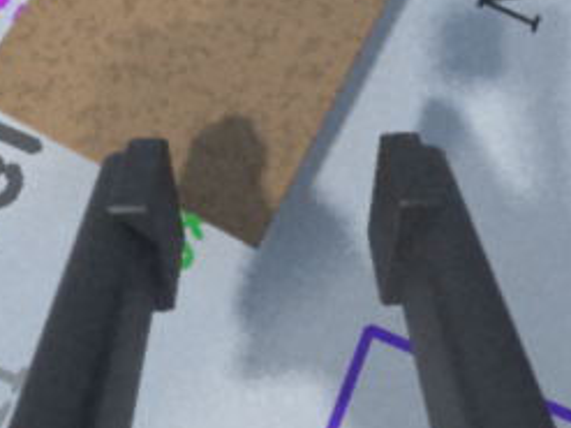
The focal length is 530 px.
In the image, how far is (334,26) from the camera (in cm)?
12.2

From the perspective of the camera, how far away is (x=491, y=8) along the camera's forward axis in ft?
0.506

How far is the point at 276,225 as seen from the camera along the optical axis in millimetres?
148

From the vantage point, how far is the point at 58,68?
0.115 meters

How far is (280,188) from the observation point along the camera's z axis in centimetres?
12.1

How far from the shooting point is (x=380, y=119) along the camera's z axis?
15.1 centimetres

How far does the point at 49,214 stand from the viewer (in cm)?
14.1

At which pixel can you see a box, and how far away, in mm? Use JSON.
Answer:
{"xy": [202, 17], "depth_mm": 118}

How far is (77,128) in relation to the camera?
0.116 m
